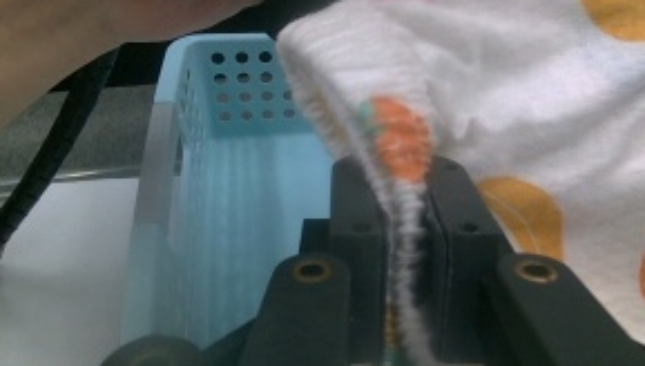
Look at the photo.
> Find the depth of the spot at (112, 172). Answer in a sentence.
Along the camera's viewing axis, the spot at (112, 172) is 119.5 centimeters out.
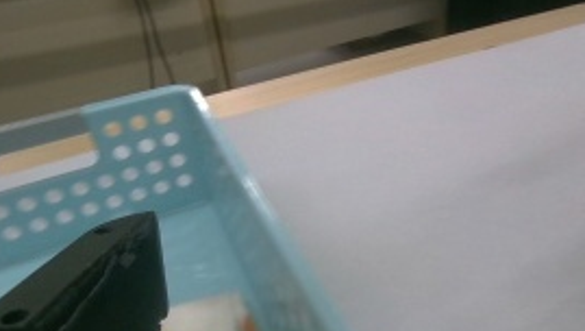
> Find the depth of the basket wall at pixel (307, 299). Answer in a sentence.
Along the camera's viewing axis, the basket wall at pixel (307, 299) is 15.0 centimeters out.
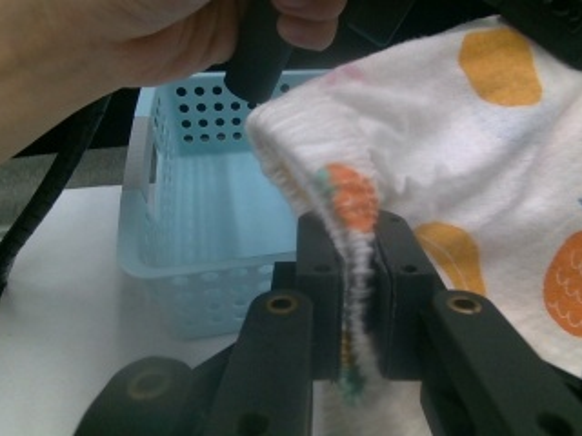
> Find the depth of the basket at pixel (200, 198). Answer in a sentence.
Along the camera's viewing axis, the basket at pixel (200, 198) is 34.9 centimeters out.
